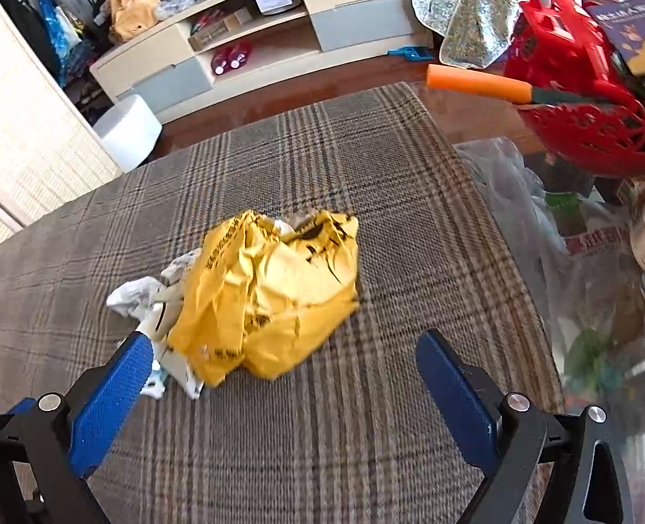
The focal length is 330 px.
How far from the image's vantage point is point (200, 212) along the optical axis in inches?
12.38

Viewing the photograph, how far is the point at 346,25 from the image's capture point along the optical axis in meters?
1.05

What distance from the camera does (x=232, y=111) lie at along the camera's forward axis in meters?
1.23

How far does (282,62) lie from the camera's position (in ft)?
3.85

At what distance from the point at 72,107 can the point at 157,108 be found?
0.51 meters

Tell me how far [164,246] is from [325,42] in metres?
1.20

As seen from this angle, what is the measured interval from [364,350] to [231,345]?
8.8cm

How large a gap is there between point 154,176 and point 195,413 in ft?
1.03

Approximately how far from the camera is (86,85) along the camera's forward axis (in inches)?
50.42

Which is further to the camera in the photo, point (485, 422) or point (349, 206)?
point (349, 206)

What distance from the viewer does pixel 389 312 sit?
0.21m

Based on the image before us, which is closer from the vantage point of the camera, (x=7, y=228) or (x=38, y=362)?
(x=38, y=362)

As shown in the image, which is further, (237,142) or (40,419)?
(237,142)

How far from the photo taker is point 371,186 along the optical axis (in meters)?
0.27

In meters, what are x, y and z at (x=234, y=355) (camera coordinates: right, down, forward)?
(-0.044, 0.048, 0.158)

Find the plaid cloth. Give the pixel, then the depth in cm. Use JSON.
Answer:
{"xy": [335, 453], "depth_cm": 17.2}

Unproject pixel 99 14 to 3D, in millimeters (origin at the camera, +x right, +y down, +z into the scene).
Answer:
(-1012, -1176, 932)

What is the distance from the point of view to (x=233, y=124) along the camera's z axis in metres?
1.18
